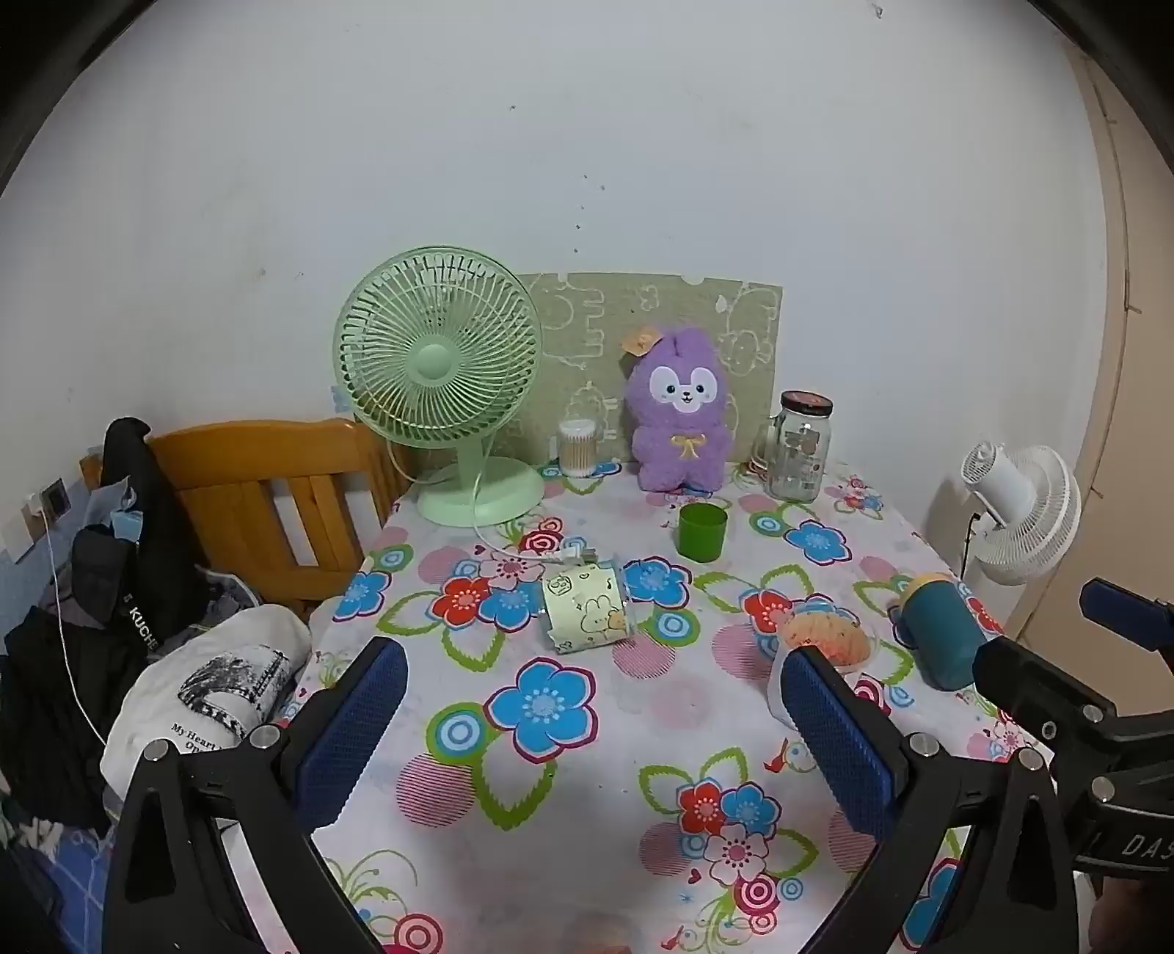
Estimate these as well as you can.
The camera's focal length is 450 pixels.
Estimate where the green cup is relative to the camera in 3D, returning x, y, z in meters with axes x right, y up, z backward.
=> (0.122, -0.009, -0.485)
how far is the green fan from the camera along each axis (x right, y up, z backward)? give three numbers in meters.
=> (-0.143, 0.163, -0.384)
